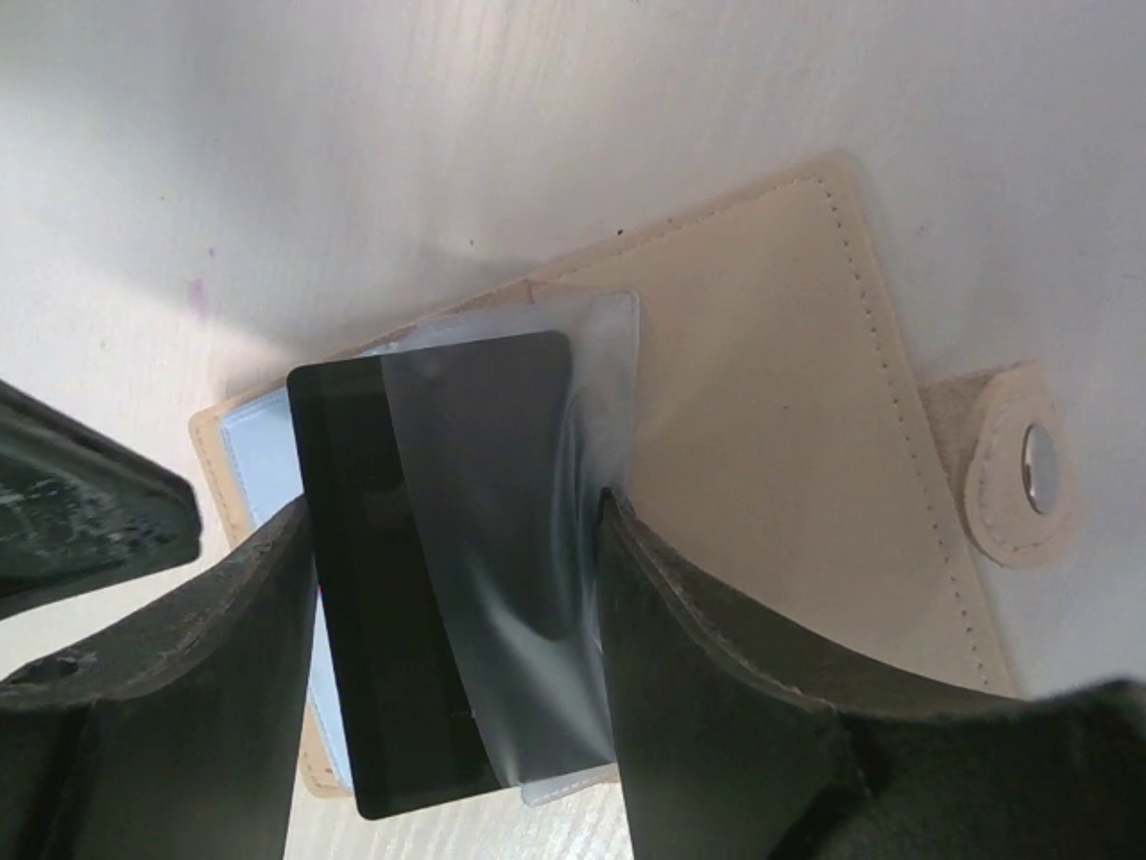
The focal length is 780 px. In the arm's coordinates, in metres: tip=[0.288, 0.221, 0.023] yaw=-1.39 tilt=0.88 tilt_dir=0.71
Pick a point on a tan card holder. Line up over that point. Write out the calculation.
Tan card holder: at (792, 488)
Where the gripper would land: (460, 517)
Error right in the picture ≈ 0.057 m
Error up in the picture ≈ 0.009 m
Picture right, in the arm's axes = (cos(yaw), sin(yaw)) = (cos(-1.39), sin(-1.39)) = (0.180, -0.984)
Picture up, in the arm's axes = (-sin(yaw), cos(yaw)) = (0.984, 0.180)
Move = error right * picture right + error up * picture up = 0.057 * (0.180, -0.984) + 0.009 * (0.984, 0.180) = (0.019, -0.054) m
Target = tip + move = (0.288, 0.221) + (0.019, -0.054) = (0.307, 0.167) m
Length of the move = sqrt(0.019^2 + (-0.054)^2) = 0.057 m
Lined up before moving (within 0.02 m)? 0.057 >= 0.02, so no
